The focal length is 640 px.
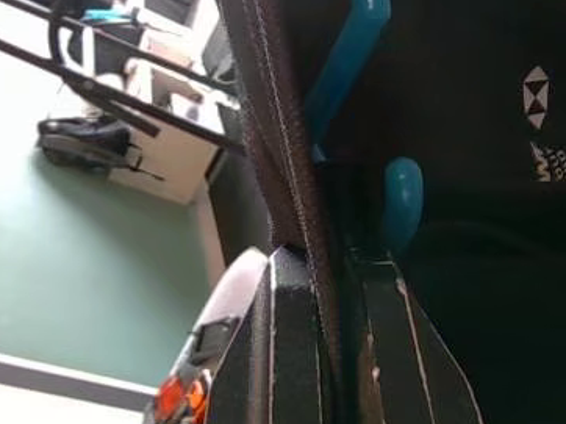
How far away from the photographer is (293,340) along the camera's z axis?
0.254ft

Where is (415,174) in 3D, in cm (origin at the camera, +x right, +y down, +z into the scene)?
(2.3, -0.7, 11.2)

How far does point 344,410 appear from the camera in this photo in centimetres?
7.3

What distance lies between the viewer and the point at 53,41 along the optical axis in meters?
0.827

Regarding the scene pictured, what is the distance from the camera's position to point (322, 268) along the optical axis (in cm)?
8.3

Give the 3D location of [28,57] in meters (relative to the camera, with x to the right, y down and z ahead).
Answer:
(-0.323, -0.197, 0.801)

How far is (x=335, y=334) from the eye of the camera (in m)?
0.079

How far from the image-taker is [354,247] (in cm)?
9.0

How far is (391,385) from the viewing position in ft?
0.235

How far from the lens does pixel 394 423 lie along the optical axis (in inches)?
2.71

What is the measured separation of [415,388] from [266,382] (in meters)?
0.016

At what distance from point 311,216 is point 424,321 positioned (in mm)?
19

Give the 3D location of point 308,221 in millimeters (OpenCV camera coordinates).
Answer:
(3, 1, 85)

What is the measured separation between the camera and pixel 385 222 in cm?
10.9
